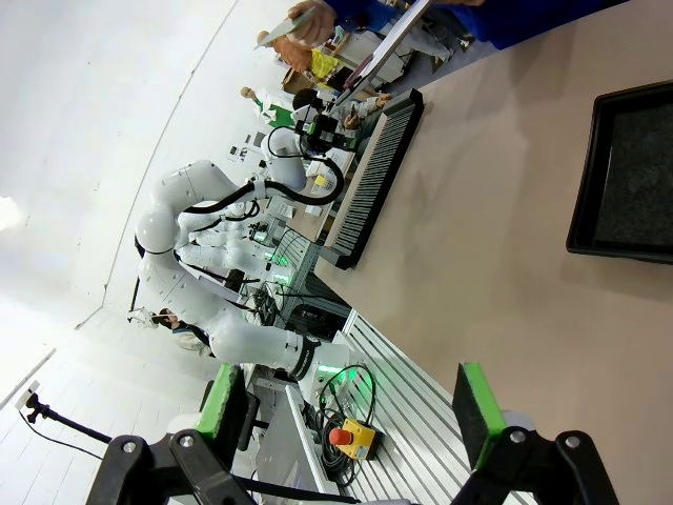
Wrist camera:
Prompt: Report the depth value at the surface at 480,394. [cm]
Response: about 11 centimeters

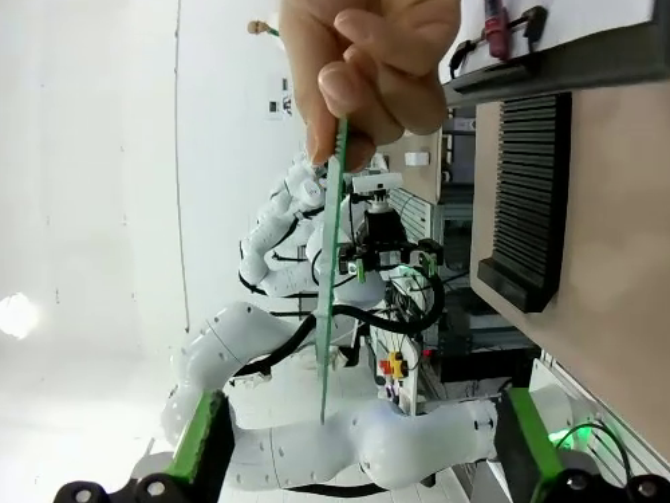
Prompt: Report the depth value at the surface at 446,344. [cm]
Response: about 199 centimeters

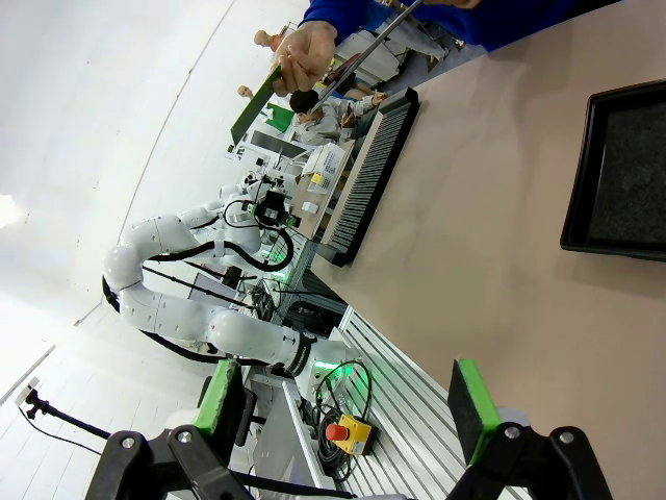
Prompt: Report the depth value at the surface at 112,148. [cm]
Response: about 437 centimeters

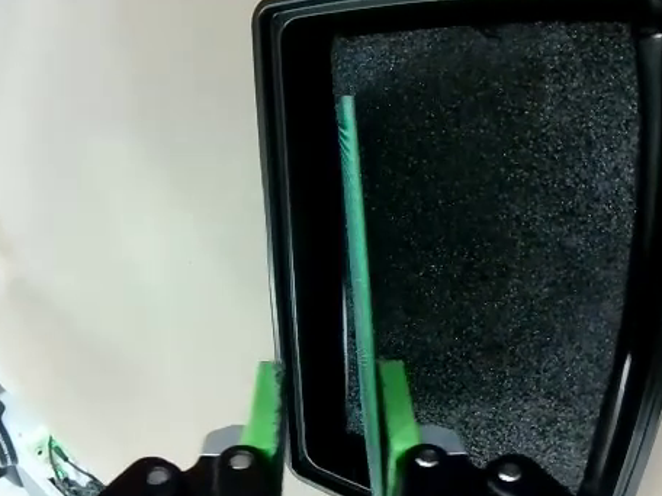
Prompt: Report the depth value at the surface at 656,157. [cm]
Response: about 12 centimeters

